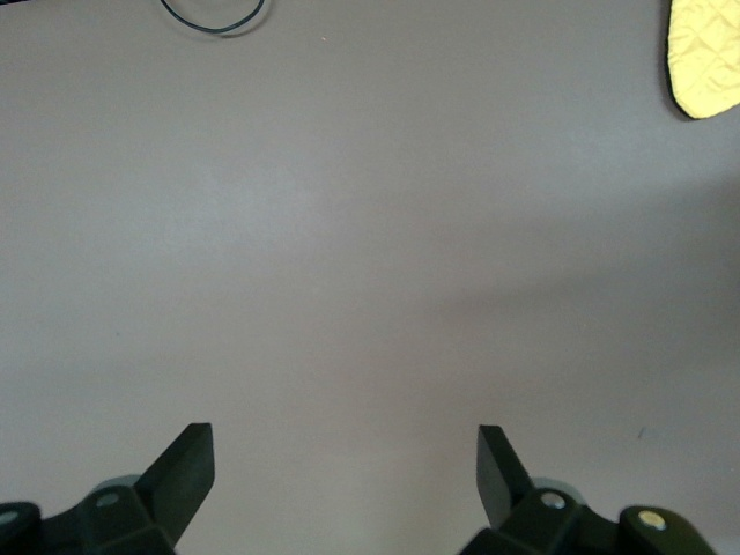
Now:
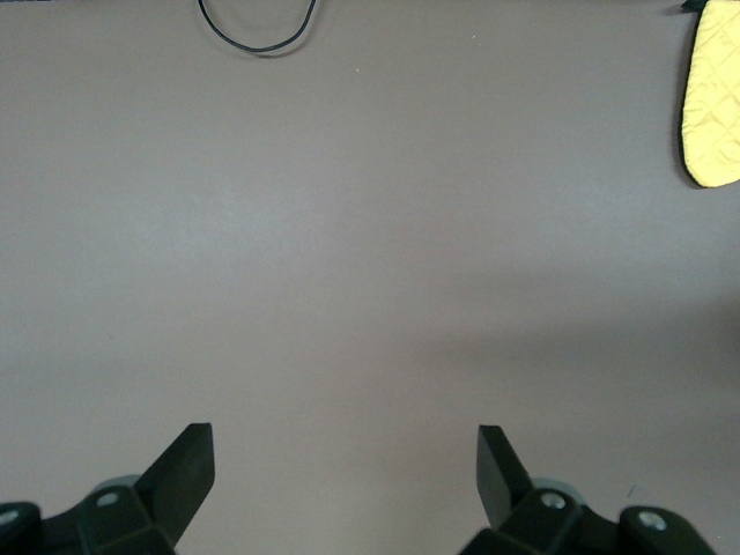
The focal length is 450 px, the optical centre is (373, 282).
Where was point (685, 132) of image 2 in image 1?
[671, 62]
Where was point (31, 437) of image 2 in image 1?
[58, 436]
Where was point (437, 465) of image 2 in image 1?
[446, 426]
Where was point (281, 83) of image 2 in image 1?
[248, 62]
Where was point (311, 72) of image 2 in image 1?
[277, 46]
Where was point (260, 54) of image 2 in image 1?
[223, 35]
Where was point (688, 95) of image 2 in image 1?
[673, 22]
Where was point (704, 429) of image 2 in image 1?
[711, 366]
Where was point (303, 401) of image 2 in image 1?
[309, 378]
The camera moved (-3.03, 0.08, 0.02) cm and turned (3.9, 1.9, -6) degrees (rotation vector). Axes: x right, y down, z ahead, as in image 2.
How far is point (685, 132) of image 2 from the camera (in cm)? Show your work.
Same point in image 1: (671, 62)
Lens distortion: small
With the camera's turn undone = (671, 62) rotated by (-3.9, -1.9, 6) degrees = (661, 133)
Parallax in x = 661 - 685 = -24 px
Pixels from centre = 661 - 373 = 288 px
Depth = (focal length * move right - pixels from centre * move ahead) / parallax = (450 * (-3.03) - 288 * 0.02) / (-24) = (-1363.5 - 5.76) / (-24) = -1369.26 / (-24) = 57.1 cm
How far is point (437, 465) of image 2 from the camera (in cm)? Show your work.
Same point in image 1: (446, 426)
Lens distortion: small
With the camera's turn undone = (446, 426) rotated by (-3.9, -1.9, 6) degrees = (415, 466)
Parallax in x = 415 - 437 = -22 px
Pixels from centre = 415 - 373 = 42 px
Depth = (focal length * move right - pixels from centre * move ahead) / parallax = (450 * (-3.03) - 42 * 0.02) / (-22) = (-1363.5 - 0.84) / (-22) = -1364.34 / (-22) = 62.0 cm
